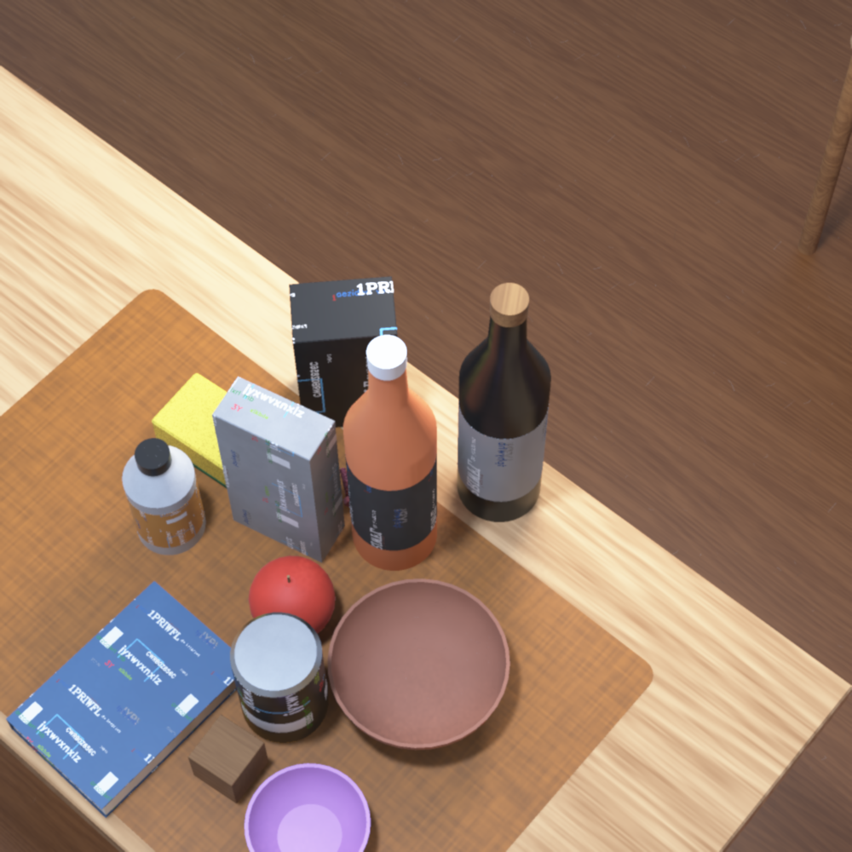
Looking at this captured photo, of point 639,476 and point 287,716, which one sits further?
point 639,476

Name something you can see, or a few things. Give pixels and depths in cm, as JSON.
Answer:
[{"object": "box", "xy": [337, 339], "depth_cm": 159.9}]

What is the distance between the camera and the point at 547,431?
8.597 ft

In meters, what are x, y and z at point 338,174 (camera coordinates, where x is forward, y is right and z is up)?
(2.851, -0.133, 0.384)

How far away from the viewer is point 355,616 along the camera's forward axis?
1.59 meters

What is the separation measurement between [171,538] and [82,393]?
0.20 meters

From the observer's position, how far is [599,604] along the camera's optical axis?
5.368 feet

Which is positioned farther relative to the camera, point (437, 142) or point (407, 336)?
point (437, 142)

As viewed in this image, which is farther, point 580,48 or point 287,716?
point 580,48

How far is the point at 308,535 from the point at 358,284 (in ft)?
0.73

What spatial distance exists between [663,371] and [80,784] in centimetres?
134.9

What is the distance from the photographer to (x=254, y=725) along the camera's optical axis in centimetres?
155.6

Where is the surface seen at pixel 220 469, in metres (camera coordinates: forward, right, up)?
(1.668, -0.184, -0.039)

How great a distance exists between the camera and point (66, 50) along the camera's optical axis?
9.774ft

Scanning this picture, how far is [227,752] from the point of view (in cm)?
152.2

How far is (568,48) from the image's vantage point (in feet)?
9.76

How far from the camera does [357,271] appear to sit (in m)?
2.76

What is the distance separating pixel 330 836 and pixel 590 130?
161.1 cm
